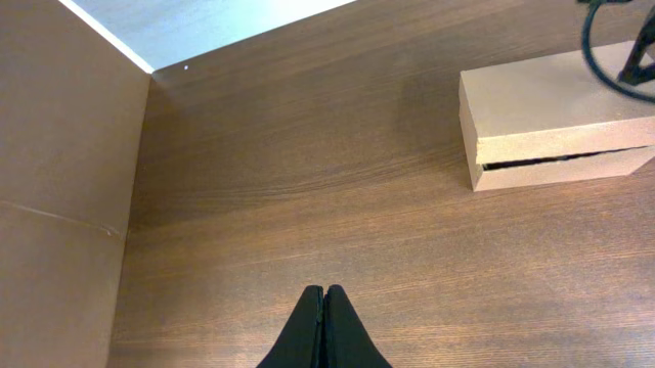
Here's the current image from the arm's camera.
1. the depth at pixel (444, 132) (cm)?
approx. 53.6 centimetres
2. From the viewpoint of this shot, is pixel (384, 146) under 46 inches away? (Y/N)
Y
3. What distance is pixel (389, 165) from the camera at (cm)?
approx. 54.4 centimetres
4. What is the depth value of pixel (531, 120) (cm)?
approx. 36.6 centimetres
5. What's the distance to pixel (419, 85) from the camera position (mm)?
approx. 581 millimetres
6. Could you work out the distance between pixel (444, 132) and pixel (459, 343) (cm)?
approx. 31.1 centimetres
